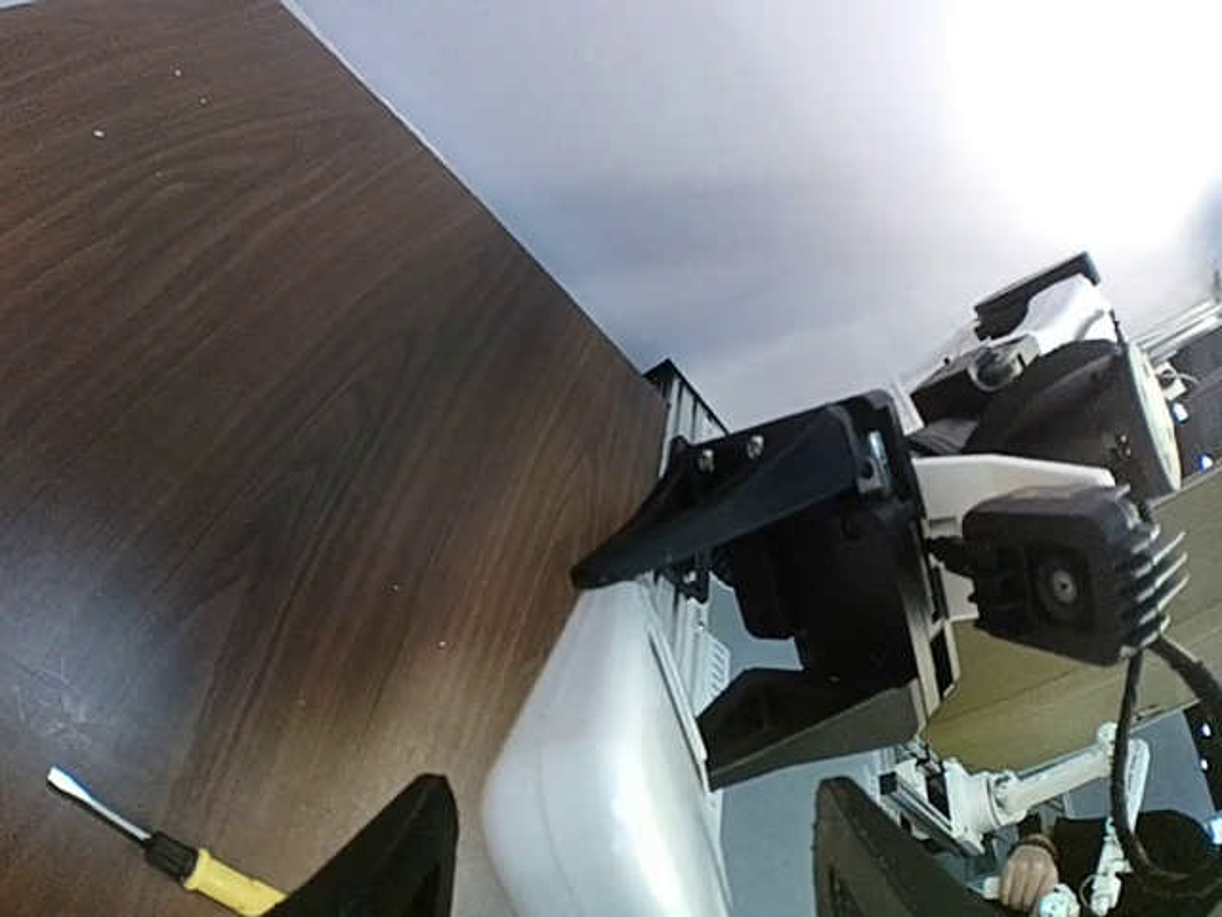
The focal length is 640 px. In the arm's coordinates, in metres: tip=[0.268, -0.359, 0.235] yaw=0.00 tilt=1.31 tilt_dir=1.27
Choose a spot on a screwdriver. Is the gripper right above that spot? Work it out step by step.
Screwdriver: at (193, 868)
Spot straight below the gripper: (232, 848)
Offset right in the image ~ -0.018 m
Offset up in the image ~ -0.015 m
Image right, in the arm's axes = (cos(yaw), sin(yaw)) = (cos(0.00), sin(0.00)) = (1.000, 0.000)
Image up, in the arm's axes = (-sin(yaw), cos(yaw)) = (0.000, 1.000)
Move = offset right * image right + offset up * image up = -0.018 * (1.000, 0.000) + (-0.015) * (0.000, 1.000) = (-0.018, -0.015) m
Goal = tip + move = (0.268, -0.359) + (-0.018, -0.015) = (0.250, -0.374) m
Length of the move = sqrt((-0.018)**2 + (-0.015)**2) = 0.023 m
Lined up (within 0.02 m)? 0.023 >= 0.02, so no
